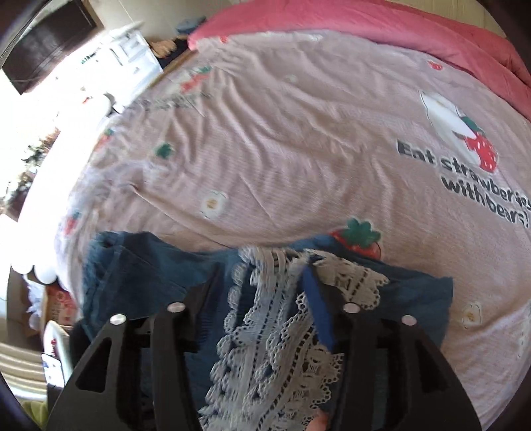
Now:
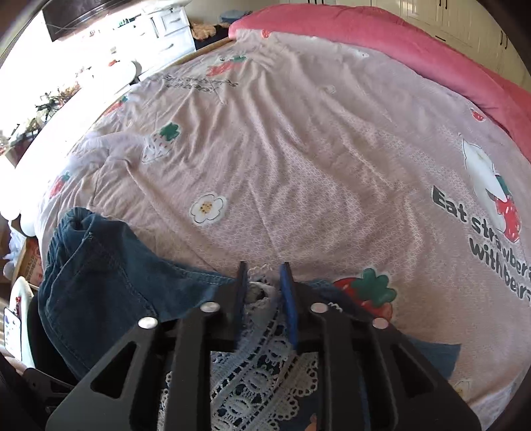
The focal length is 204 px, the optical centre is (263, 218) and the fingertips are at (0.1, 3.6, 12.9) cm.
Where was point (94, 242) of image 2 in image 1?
[125, 252]
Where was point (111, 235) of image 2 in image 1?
[139, 243]
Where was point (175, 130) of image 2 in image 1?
[167, 148]
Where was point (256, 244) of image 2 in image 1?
[257, 221]
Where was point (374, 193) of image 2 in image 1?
[344, 159]
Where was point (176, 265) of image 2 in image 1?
[199, 254]
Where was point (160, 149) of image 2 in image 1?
[159, 167]
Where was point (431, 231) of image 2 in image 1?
[400, 178]
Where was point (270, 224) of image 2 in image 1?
[265, 203]
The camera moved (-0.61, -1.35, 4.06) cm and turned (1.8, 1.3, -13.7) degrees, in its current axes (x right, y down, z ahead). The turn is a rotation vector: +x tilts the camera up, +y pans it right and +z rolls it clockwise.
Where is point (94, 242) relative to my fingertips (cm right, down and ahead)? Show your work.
Match in image 1: (125, 252)
Lens distortion: too large to triangulate
Depth: about 12.4 cm
Right of the camera: about -14.0 cm
Down from the camera: about 1.9 cm
From the fingertips = (right, down, depth) - fingertips = (-14.0, 1.9, 12.4) - (0.1, 3.6, 12.9) = (-14.1, -1.7, -0.5) cm
Between the fingers? no
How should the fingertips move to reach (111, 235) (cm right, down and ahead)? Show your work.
Match in image 1: (139, 243)
Lens distortion: too large to triangulate
Depth: about 13.6 cm
Right of the camera: about -12.8 cm
Down from the camera: about 1.4 cm
From the fingertips = (right, down, depth) - fingertips = (-12.8, 1.4, 13.6) - (0.1, 3.6, 12.9) = (-12.9, -2.2, 0.7) cm
Between the fingers? no
